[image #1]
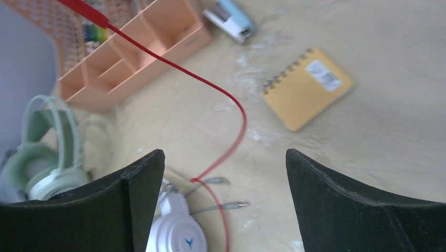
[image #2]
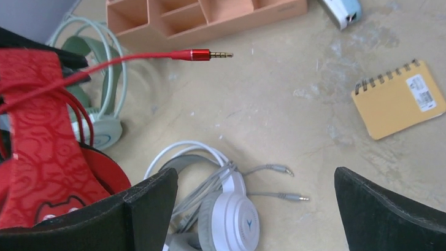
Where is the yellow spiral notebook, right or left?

Right

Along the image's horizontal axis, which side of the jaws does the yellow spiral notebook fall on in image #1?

Right

